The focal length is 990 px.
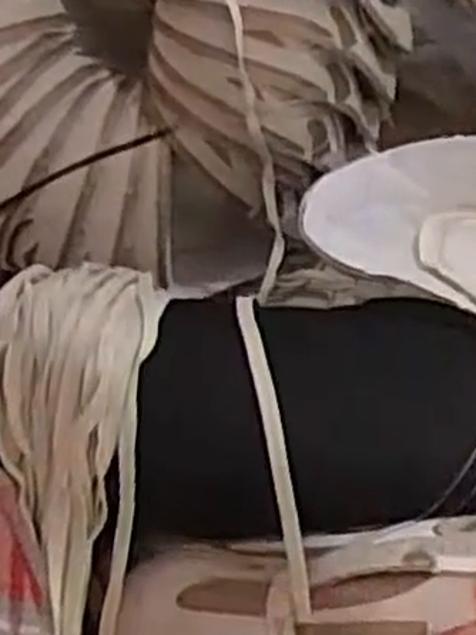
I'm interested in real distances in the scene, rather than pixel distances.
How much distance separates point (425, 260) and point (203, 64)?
220 millimetres

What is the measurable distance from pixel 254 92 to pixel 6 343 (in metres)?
0.280

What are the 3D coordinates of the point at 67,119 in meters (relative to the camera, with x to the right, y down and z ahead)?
(-0.122, -0.143, 0.704)

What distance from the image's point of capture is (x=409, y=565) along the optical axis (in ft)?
1.557

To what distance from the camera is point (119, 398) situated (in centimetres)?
49.1

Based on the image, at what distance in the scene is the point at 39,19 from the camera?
27.30 inches

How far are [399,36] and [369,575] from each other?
1.525 feet

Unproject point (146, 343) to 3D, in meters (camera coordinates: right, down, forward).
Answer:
(-0.046, 0.012, 0.508)

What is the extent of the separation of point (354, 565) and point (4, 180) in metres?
0.387

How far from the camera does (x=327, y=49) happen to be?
0.680 meters

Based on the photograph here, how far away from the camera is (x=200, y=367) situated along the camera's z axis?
56.8cm

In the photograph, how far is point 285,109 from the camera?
2.280 feet

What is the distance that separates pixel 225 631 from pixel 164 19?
42.9cm

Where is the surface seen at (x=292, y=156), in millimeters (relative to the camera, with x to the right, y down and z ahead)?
(41, -120, 720)

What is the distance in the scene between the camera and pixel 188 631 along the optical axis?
1.548ft

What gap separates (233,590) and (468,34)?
0.554 metres

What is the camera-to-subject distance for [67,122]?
0.703m

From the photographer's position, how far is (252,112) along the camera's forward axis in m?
0.681
